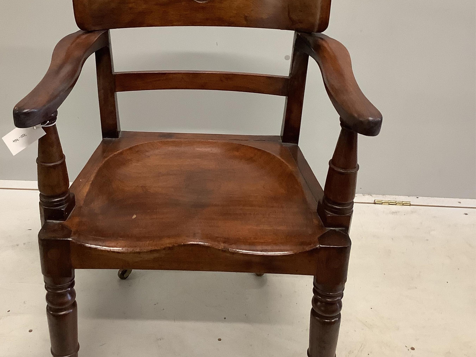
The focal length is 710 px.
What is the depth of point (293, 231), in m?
1.290
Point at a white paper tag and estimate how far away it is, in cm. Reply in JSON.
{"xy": [22, 138], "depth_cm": 122.5}
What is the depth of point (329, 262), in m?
1.266
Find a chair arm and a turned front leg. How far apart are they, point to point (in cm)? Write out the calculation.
Chair arm: pixel (341, 82), depth ≈ 126.4 cm
Turned front leg: pixel (323, 328), depth ≈ 130.8 cm
Gap in the image plane ≈ 44.9 cm
Depth gap = 130.8 - 126.4 = 4.4 cm
Total distance = √(gap in the image plane² + depth gap²) = √(44.9² + 4.4²) = 45.1 cm
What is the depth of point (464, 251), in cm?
204.5
